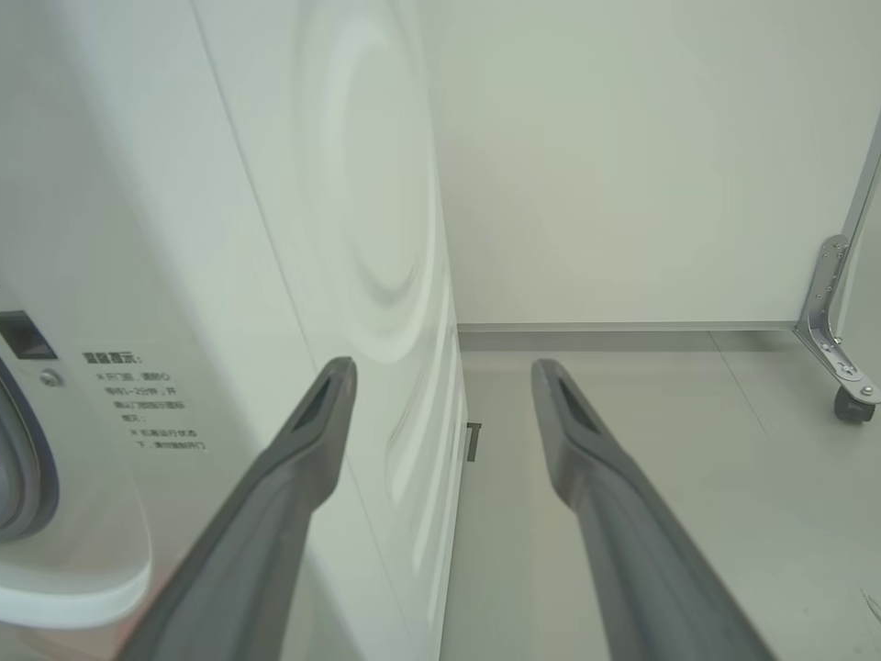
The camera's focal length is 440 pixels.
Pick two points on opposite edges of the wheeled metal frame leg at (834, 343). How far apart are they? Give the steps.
Real size ≈ 26.1 cm
Endpoints: (816, 262), (852, 421)
Size in the image = √((852 − 816)² + (421 − 262)²) = 163 px
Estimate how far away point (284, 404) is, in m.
0.187
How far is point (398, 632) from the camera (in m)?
0.334
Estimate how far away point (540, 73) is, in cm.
61.4
